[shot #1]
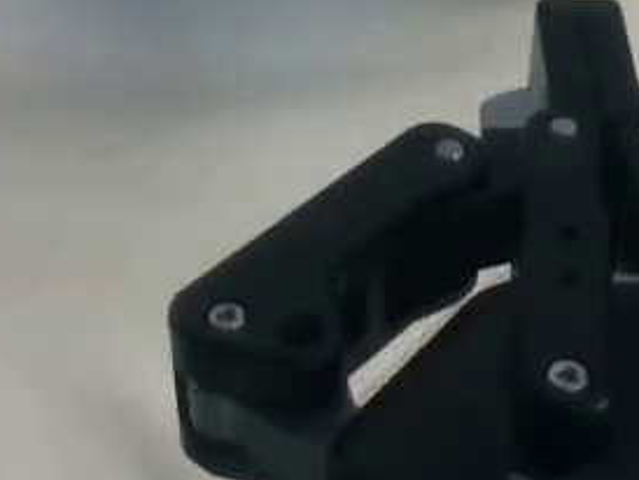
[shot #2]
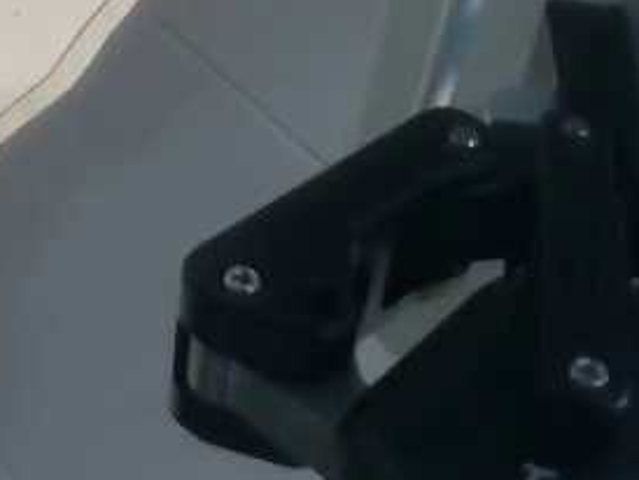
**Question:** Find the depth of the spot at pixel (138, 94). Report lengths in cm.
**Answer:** The camera is 134.9 cm from the spot at pixel (138, 94).

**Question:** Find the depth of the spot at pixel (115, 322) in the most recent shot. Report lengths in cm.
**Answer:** I'd estimate 129.8 cm.

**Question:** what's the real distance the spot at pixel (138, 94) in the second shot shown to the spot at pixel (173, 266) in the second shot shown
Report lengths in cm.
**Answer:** I get 17.4 cm.

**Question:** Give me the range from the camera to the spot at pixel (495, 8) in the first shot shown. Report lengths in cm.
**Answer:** Looks like 60.0 cm.

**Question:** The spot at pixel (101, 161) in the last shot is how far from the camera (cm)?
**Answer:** Estimated at 134.2 cm.

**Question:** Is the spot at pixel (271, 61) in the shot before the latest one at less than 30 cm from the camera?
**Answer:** No.

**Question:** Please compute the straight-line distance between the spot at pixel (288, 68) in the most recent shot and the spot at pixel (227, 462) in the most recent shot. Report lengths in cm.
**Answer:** The distance is about 36.6 cm.

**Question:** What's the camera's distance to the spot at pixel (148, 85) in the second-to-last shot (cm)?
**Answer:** It's about 51.8 cm away.

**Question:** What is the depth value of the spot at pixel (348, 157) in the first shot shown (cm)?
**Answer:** I'd say 60.5 cm.

